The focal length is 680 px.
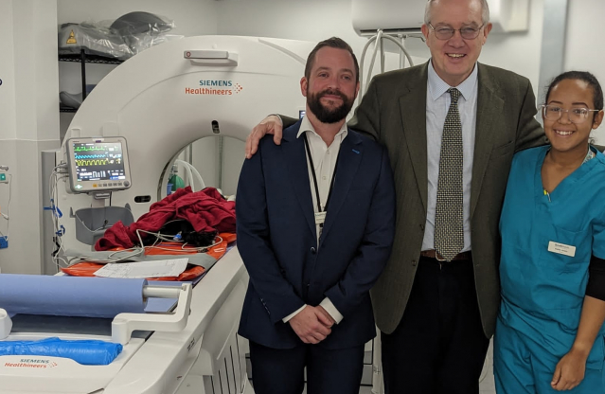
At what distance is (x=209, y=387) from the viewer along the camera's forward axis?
2.15 m

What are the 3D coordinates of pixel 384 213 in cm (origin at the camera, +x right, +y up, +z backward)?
(21, -4, -174)

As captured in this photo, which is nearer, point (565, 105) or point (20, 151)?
point (565, 105)

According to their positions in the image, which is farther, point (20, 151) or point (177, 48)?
point (20, 151)

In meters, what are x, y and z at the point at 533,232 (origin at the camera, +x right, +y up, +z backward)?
(0.56, -0.09, -1.66)

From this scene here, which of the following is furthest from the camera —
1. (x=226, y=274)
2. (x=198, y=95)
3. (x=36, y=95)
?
(x=36, y=95)

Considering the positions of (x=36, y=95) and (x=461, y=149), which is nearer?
(x=461, y=149)

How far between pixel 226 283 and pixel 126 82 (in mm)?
1471

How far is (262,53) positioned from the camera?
9.81 feet

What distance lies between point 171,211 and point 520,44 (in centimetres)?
305

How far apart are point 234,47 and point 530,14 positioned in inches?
98.3

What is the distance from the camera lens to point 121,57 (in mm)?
4693

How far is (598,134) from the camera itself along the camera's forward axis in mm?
4367

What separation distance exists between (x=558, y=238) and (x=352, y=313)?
53 cm

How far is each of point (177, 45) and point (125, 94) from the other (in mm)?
345

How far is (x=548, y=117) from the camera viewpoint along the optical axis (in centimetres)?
164

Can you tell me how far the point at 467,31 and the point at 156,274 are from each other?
1.10 m

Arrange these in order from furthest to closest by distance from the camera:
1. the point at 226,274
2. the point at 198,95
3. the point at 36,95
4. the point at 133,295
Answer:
1. the point at 36,95
2. the point at 198,95
3. the point at 226,274
4. the point at 133,295

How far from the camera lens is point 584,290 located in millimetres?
1632

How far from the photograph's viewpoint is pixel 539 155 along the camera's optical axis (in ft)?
5.61

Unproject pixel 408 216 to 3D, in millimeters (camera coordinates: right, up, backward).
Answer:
(272, -50, -1756)

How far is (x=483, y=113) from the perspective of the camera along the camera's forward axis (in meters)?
1.76

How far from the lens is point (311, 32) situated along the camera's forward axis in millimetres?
5672
